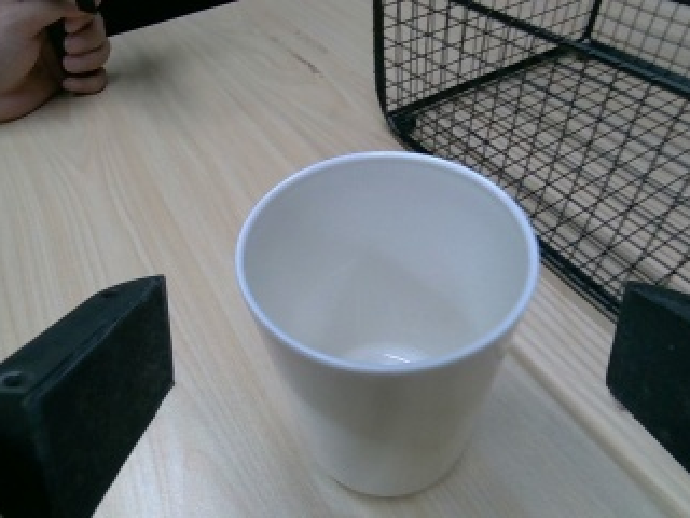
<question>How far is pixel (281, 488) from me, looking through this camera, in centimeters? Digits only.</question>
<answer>17.6</answer>
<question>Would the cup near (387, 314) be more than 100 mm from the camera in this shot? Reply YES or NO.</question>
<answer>YES</answer>
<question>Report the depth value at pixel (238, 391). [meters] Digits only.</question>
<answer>0.203</answer>
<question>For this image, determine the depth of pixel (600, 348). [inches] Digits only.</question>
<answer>8.2</answer>
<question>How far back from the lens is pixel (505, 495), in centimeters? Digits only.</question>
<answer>17.0</answer>
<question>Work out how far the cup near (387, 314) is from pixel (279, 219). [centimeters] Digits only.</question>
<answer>6.8</answer>
